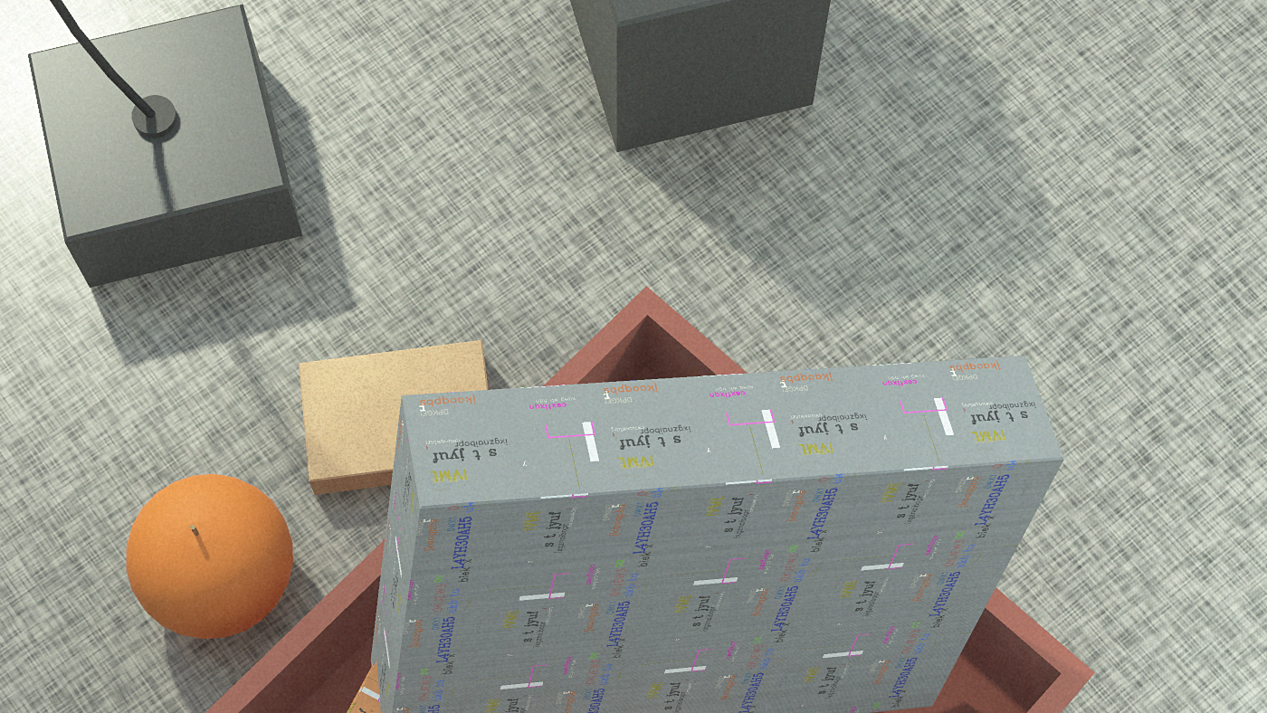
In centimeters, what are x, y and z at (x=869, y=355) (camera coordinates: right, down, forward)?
(13.1, -0.1, 120.1)

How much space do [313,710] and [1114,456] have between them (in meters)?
0.450

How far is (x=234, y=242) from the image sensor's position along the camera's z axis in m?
1.209

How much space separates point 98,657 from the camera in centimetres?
113.4

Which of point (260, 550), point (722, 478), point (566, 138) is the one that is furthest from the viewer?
point (566, 138)

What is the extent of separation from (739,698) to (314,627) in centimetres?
21.2

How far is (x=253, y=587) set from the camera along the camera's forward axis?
3.563 feet

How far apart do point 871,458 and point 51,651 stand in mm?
484

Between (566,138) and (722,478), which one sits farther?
(566,138)

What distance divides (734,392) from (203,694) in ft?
1.259

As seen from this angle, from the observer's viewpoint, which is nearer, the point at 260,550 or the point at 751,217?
the point at 260,550

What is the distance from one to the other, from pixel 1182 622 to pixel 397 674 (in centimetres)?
44.1

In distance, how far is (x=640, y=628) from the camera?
95.1cm

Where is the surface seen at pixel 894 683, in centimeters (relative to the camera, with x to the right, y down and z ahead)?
(12.6, 15.7, 104.3)

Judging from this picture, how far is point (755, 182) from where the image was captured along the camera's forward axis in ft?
4.073

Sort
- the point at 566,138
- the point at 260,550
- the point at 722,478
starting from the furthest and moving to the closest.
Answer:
the point at 566,138 > the point at 260,550 > the point at 722,478

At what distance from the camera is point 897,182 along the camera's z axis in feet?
4.075

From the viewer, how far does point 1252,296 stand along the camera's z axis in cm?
121.7

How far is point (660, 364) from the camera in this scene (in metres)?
1.172

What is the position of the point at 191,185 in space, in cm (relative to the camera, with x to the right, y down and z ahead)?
(-23.8, -9.2, 116.8)

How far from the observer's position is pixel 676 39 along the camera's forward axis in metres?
1.146

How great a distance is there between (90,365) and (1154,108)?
0.624 m
